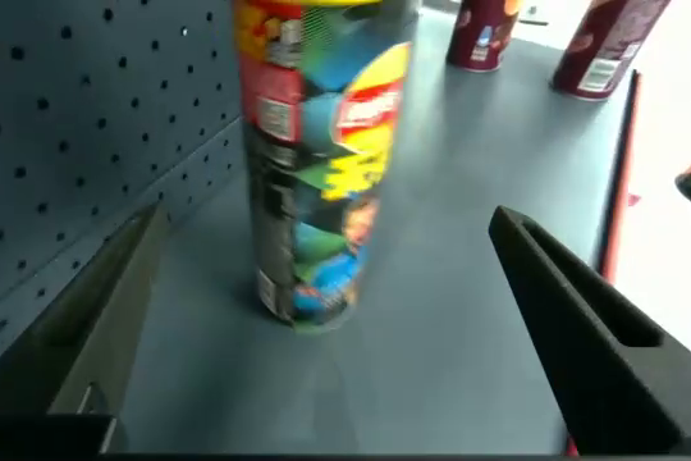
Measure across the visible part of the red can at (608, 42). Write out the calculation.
Physical span ≈ 6.5 cm
Opposite edges: (579, 24), (633, 57)
Span in pixels = √((633 - 579)² + (57 - 24)²) = 63 px
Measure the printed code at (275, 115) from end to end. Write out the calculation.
Physical span ≈ 1.5 cm
Opposite edges: (275, 101), (275, 136)
Span in pixels = 136 - 101 = 35 px
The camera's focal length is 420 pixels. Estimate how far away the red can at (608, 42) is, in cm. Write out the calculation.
Distance = focal length · physical span / span in pixels = 420 · 6.5 / 63 = 43.3 cm
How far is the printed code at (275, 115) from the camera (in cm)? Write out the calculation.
Distance = focal length · physical span / span in pixels = 420 · 1.5 / 35 = 18.0 cm
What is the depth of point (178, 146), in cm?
30.3
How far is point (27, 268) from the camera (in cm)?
23.5
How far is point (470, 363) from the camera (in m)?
0.257
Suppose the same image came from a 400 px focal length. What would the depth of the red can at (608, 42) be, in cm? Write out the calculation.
Distance = focal length · physical span / span in pixels = 400 · 6.5 / 63 = 41.3 cm
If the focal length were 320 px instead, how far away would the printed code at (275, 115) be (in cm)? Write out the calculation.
Distance = focal length · physical span / span in pixels = 320 · 1.5 / 35 = 13.7 cm
